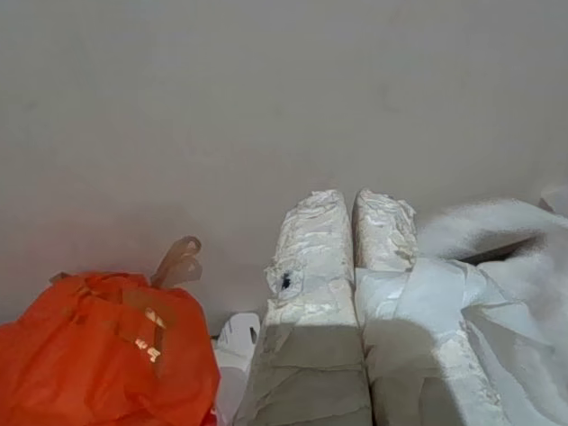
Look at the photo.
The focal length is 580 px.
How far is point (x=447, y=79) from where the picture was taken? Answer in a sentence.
The depth of point (x=447, y=79) is 65.1 centimeters.
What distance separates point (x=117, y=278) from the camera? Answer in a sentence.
The range from the camera to point (x=117, y=278) is 61.2 centimeters.
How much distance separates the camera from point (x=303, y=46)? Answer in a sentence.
The distance between the lens and point (x=303, y=46) is 57.2 centimeters.
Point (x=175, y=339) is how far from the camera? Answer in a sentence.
The camera sees point (x=175, y=339) at a depth of 59.1 centimeters.
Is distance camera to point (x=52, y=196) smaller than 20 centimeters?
no
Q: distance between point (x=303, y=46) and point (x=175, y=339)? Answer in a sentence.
Point (x=303, y=46) and point (x=175, y=339) sit about 31.8 centimeters from each other.
